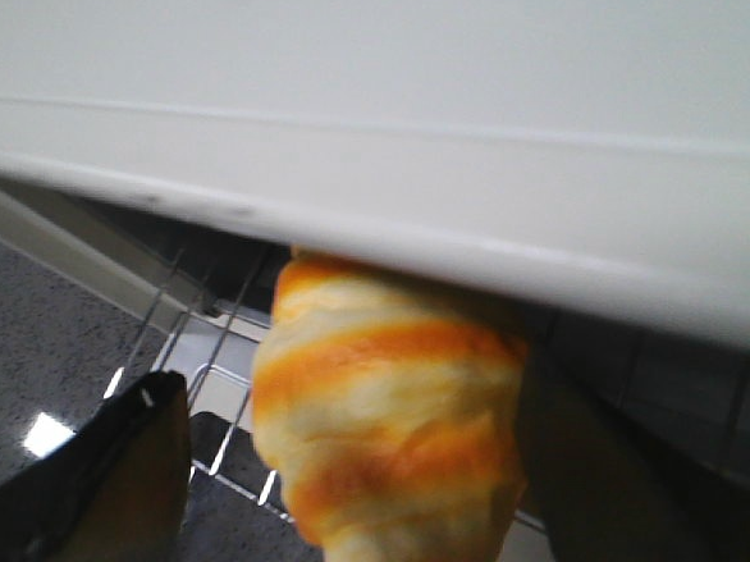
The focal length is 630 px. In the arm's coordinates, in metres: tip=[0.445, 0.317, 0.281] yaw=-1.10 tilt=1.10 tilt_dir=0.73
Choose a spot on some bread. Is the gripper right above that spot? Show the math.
Bread: pixel (387, 373)
Spot straight below the gripper: (420, 466)
Error right in the image ~ -0.001 m
Error up in the image ~ 0.017 m
Image right, in the arm's axes = (cos(yaw), sin(yaw)) = (cos(-1.10), sin(-1.10)) = (0.454, -0.891)
Image up, in the arm's axes = (-sin(yaw), cos(yaw)) = (0.891, 0.454)
Move = error right * image right + error up * image up = -0.001 * (0.454, -0.891) + 0.017 * (0.891, 0.454) = (0.015, 0.009) m
New position = tip + move = (0.445, 0.317) + (0.015, 0.009) = (0.460, 0.326) m
Distance to move = sqrt(0.015**2 + 0.009**2) = 0.017 m
Lined up (within 0.02 m)? 0.017 < 0.02, so yes
